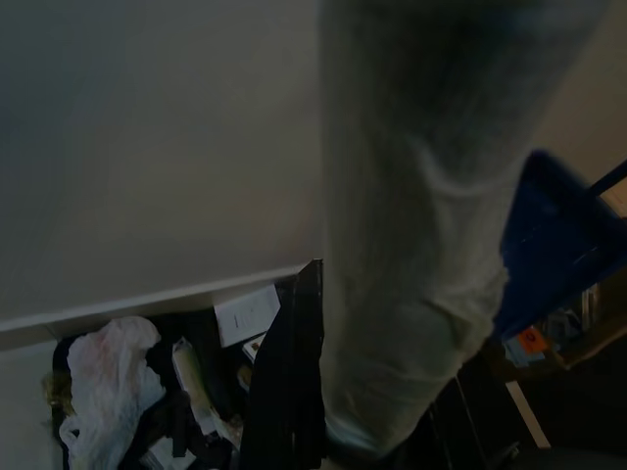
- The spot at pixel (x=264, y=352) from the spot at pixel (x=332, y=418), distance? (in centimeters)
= 1.8
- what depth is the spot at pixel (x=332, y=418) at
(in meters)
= 0.063
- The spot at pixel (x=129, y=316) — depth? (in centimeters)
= 68.7
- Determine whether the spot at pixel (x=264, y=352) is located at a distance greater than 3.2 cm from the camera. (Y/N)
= Y
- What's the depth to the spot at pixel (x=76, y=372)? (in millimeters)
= 613
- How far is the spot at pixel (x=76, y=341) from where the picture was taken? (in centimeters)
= 62.2
